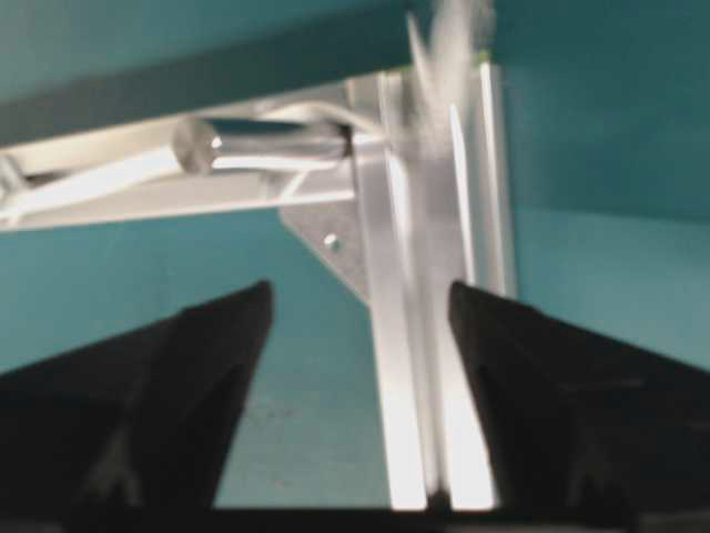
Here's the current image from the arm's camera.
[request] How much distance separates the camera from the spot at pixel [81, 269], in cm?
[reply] 30 cm
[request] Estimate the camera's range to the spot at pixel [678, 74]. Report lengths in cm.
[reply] 16 cm
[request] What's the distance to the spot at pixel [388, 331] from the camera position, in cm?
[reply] 19 cm
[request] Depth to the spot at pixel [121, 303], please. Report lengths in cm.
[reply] 29 cm
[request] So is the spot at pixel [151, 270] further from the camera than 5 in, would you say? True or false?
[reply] true
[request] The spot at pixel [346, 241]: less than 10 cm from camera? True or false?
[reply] false
